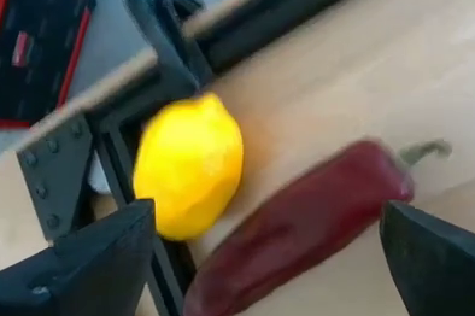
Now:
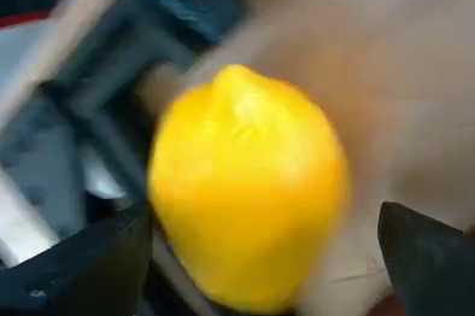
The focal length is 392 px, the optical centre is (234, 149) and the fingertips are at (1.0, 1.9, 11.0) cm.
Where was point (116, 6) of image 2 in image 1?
[153, 64]
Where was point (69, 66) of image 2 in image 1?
[108, 100]
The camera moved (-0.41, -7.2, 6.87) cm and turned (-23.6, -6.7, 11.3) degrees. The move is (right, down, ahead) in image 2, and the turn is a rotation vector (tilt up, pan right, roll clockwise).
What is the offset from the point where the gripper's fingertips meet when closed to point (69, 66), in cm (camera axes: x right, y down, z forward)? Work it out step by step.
Match in image 1: (108, 100)
Lens distortion: small
Corrected for the turn = (108, 100) rotated by (23.6, 6.7, -11.3) degrees = (119, -52)
Disparity in y = -52 - 66 = -118 px
Pixels from centre = -52 - 149 = -201 px
Depth = (focal length * move down - pixels from centre * move ahead) / disparity = (392 * (-7.2) - (-201) * 6.87) / (-118) = (-2822.4 - (-1380.87)) / (-118) = -1441.53 / (-118) = 12.2 cm
Right of the camera = (x - centre x) * depth / focal length = (69 - 234) * 12.2 / 392 = -5.1 cm
Down from the camera = (y - centre y) * depth / focal length = (66 - 149) * 12.2 / 392 = -2.6 cm
Offset = (right, down, depth) - fingertips = (-5.1, -2.6, 12.2) - (1.0, 1.9, 11.0) = (-6.1, -4.5, 1.2) cm
Between the fingers? no
